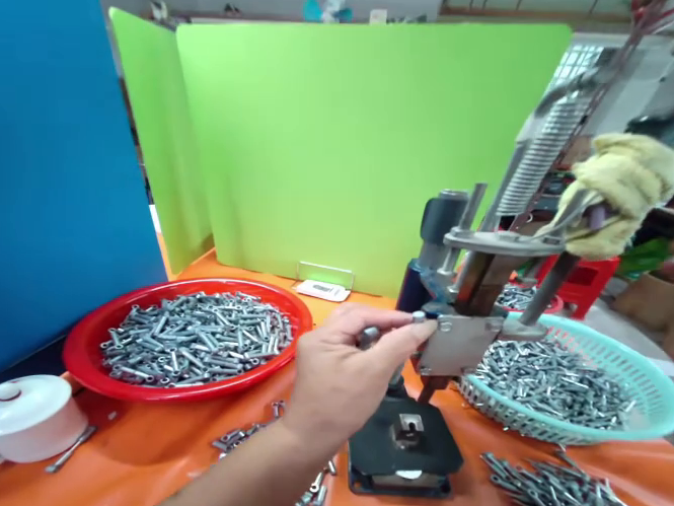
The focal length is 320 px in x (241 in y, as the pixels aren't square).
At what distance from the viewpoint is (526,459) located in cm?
35.6

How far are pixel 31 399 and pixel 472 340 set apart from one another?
0.46 metres

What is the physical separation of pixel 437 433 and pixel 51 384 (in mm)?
463

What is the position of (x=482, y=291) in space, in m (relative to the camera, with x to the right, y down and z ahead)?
(0.104, 0.038, 0.225)

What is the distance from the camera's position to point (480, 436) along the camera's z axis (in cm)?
39.0

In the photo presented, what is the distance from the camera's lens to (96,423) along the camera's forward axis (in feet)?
1.19

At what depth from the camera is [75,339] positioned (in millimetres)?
396

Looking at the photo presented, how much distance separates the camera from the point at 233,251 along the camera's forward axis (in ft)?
2.73

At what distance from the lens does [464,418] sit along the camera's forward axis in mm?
417

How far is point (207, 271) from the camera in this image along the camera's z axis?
2.714 feet

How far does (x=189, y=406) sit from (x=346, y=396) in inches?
14.13

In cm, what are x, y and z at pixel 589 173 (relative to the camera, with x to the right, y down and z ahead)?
(15.4, -6.1, 21.1)

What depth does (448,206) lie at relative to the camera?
1.012ft

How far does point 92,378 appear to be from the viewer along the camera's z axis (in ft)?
1.14

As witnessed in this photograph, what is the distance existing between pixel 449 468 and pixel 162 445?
1.146ft

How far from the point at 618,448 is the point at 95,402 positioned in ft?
2.38

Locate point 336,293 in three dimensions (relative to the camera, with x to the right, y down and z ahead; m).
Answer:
(-0.001, 0.135, 0.747)
